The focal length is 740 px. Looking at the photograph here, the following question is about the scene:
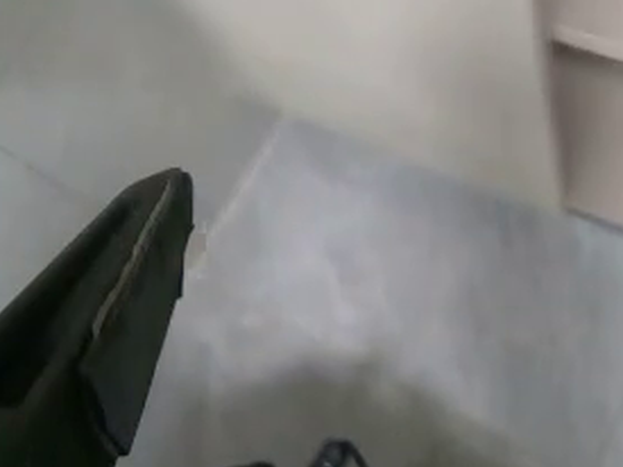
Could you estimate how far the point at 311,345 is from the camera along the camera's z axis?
36.33 inches

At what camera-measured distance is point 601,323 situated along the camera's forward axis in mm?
792

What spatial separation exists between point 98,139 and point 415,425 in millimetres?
459

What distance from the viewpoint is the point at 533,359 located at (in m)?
0.811

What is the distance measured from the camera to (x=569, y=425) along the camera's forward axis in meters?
0.775

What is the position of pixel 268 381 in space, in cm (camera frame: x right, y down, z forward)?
(-4.8, 18.1, 93.4)

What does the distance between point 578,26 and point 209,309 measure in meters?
0.639

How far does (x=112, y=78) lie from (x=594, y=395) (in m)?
0.592

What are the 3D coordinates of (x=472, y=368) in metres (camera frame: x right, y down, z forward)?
(0.186, 0.154, 0.834)

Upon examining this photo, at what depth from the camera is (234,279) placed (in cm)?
99.0

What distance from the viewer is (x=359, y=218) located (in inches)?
37.24

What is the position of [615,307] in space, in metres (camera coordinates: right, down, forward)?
(0.340, 0.083, 0.791)

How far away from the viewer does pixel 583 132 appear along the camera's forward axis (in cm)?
75.9

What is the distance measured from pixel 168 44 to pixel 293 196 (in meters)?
0.294

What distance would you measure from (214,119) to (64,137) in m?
0.186

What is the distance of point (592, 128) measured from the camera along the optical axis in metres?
0.754

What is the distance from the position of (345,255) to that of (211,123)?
9.01 inches

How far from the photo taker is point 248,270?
3.238 ft
